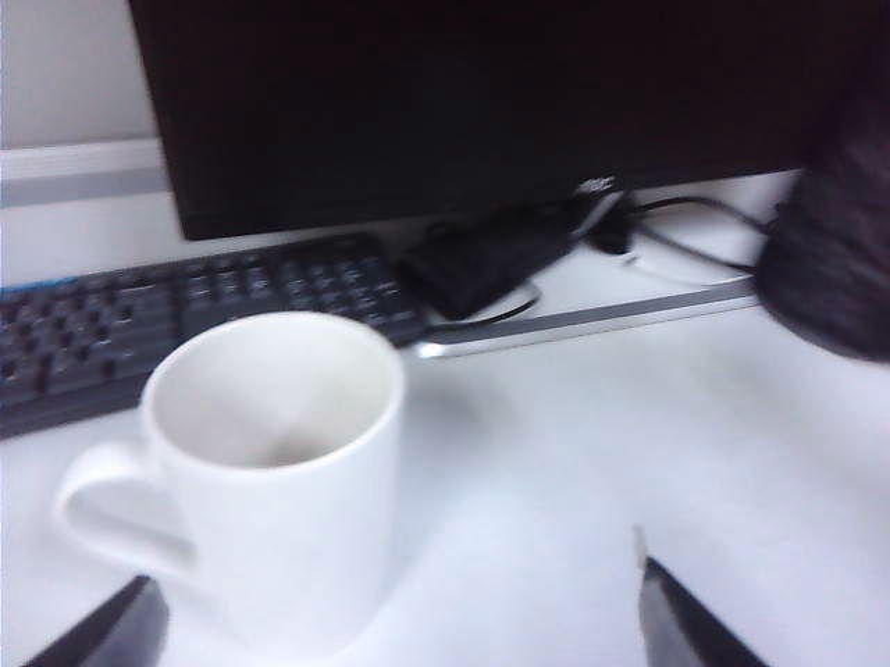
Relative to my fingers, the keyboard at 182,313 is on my left.
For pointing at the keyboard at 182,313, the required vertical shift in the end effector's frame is down.
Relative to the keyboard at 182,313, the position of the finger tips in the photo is lower.
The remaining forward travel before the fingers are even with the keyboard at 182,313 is 294 mm.
